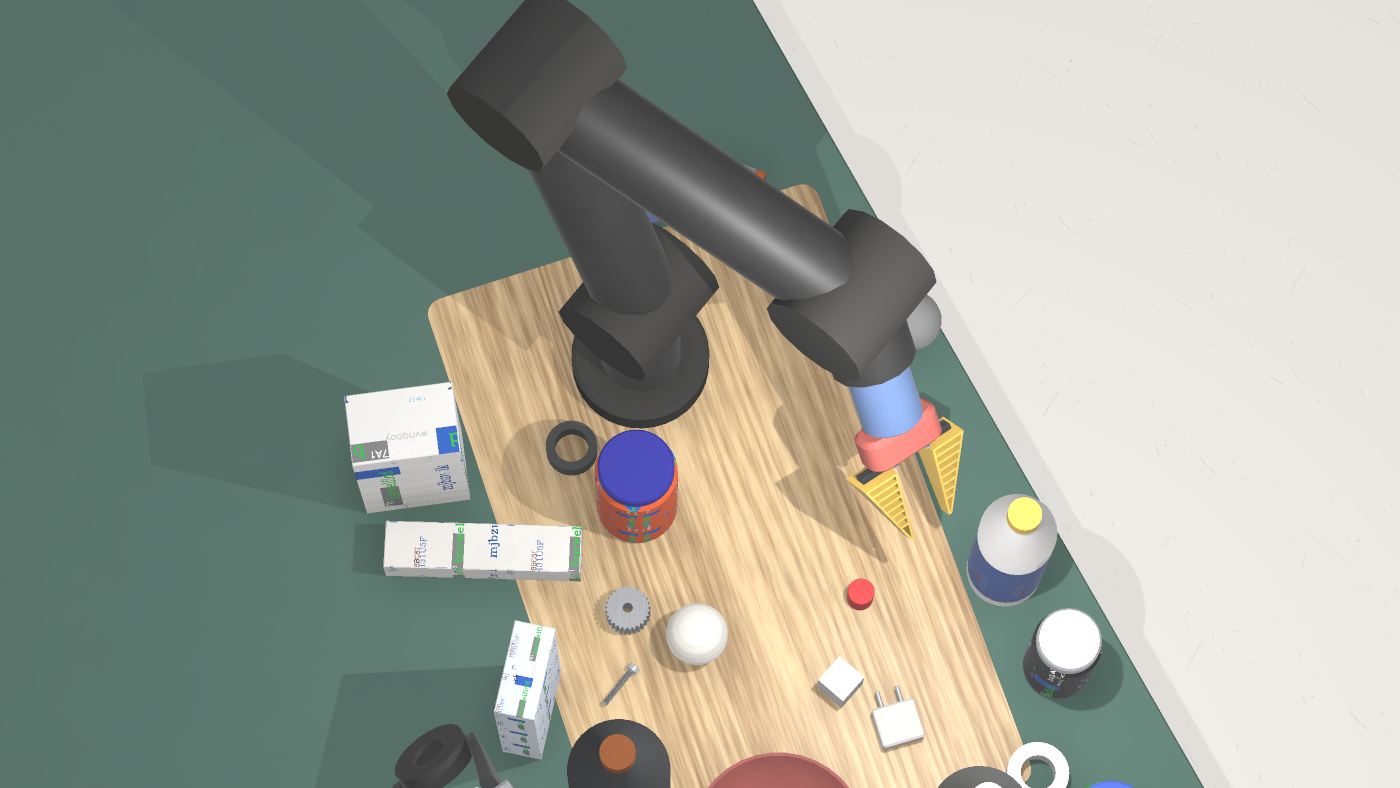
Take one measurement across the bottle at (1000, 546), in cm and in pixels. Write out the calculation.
Actual size ≈ 6.7 cm
Edge pixels: (975, 538), (1047, 562)
Size in the image = sqrt((1047 - 975)^2 + (562 - 538)^2) = 76 px
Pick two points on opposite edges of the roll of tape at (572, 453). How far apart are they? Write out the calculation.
Actual size ≈ 5.3 cm
Edge pixels: (572, 421), (572, 475)
Size in the image = 475 - 421 = 54 px
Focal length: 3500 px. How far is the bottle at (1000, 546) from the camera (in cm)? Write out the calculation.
Distance = focal length * actual size / size in the image = 3500 * 6.7 / 76 = 308.6 cm
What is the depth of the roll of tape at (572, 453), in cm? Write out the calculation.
Distance = focal length * actual size / size in the image = 3500 * 5.3 / 54 = 343.5 cm
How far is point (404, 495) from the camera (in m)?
3.234
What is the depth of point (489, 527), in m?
3.236
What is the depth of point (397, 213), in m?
3.363
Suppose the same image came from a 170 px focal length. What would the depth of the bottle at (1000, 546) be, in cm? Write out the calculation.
Distance = focal length * actual size / size in the image = 170 * 6.7 / 76 = 15.0 cm
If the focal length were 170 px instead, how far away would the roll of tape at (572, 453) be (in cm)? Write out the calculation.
Distance = focal length * actual size / size in the image = 170 * 5.3 / 54 = 16.7 cm
